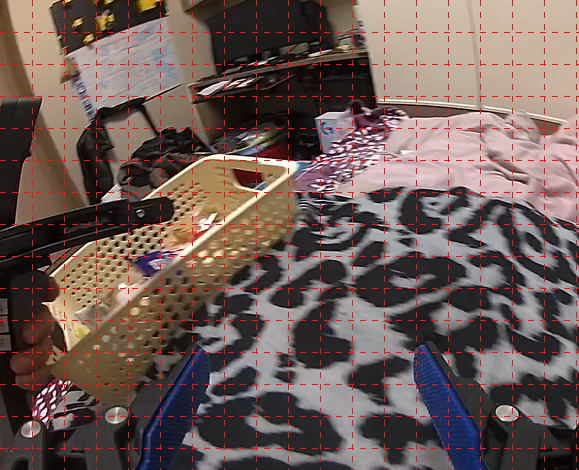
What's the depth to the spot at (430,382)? approx. 9.2 centimeters
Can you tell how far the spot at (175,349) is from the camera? approx. 22.5 centimeters
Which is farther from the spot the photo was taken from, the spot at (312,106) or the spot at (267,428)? the spot at (312,106)
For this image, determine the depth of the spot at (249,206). approx. 26.7 centimeters
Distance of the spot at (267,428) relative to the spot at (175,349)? approx. 10.1 centimeters
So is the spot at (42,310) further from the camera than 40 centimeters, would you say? no
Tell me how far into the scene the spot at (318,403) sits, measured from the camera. approx. 16.4 centimeters
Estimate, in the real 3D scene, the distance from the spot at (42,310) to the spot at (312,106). approx. 216.1 centimeters
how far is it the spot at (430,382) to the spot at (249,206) approx. 20.4 centimeters
